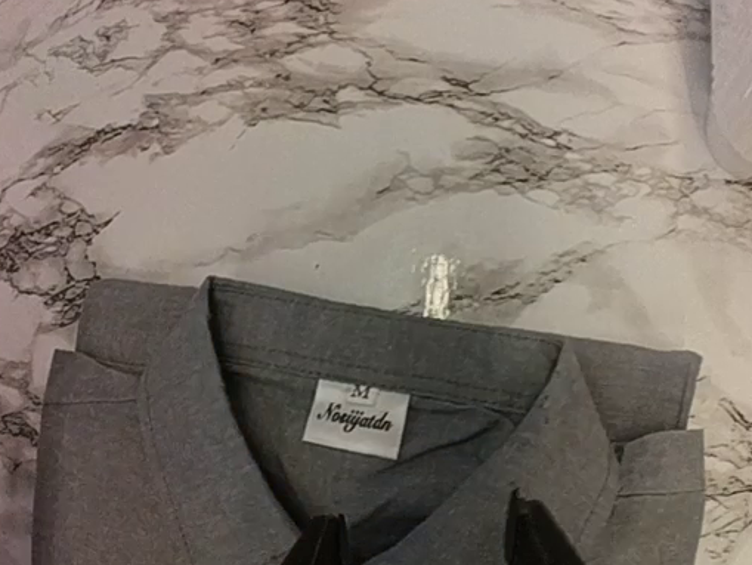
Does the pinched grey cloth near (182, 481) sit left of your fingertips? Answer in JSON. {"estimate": true}
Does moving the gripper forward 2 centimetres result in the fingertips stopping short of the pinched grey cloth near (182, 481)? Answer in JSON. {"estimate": true}
